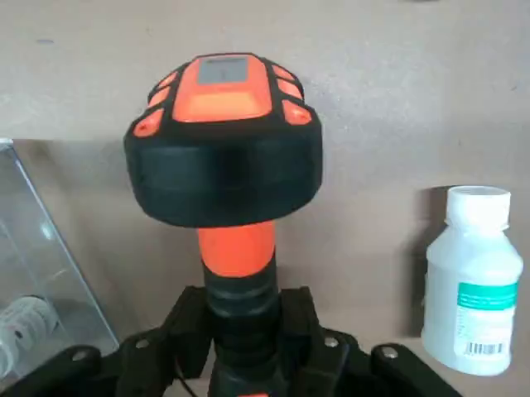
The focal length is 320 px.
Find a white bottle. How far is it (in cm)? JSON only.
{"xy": [476, 282], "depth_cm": 16.4}
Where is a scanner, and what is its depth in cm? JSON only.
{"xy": [228, 141], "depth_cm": 8.0}
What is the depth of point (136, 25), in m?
0.169
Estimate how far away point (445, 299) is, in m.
0.175
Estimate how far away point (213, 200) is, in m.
0.083
